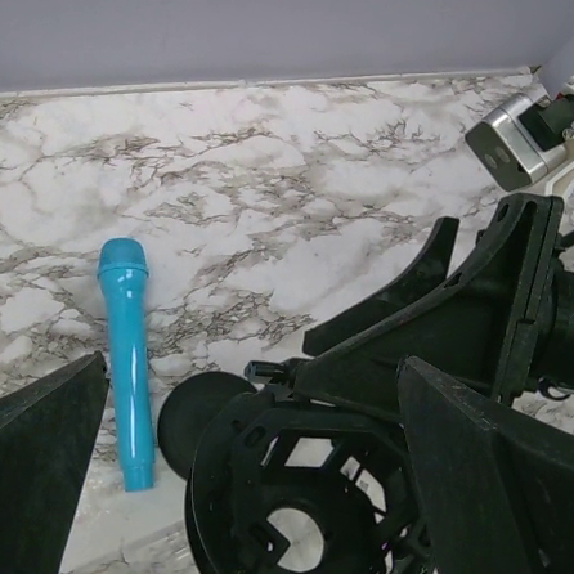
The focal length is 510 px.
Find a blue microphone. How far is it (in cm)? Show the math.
Location: (128, 364)
Edge pixels: (121, 238), (132, 490)
Size in pixels = sqrt((132 - 121)^2 + (490 - 238)^2) = 252 px
True size: about 23.1 cm
Distance from the camera = focal length * true size / size in pixels = 510 * 23.1 / 252 = 46.8 cm
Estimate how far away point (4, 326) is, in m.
0.470
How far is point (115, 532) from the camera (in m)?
0.435
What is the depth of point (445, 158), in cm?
71.3
